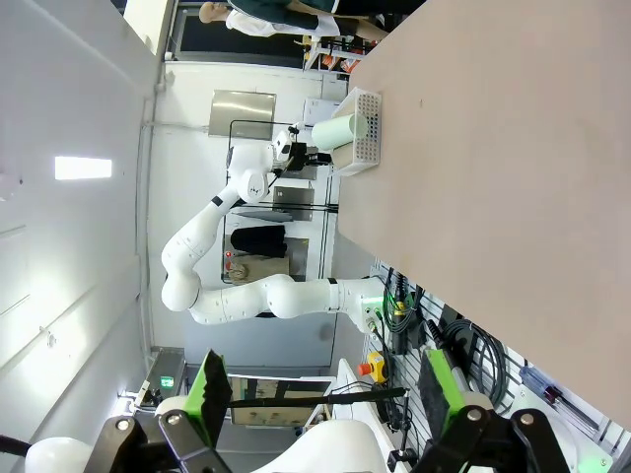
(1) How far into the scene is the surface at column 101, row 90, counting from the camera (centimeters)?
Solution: 240.8 centimeters
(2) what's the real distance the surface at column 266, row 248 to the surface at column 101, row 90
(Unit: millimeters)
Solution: 2639 millimeters
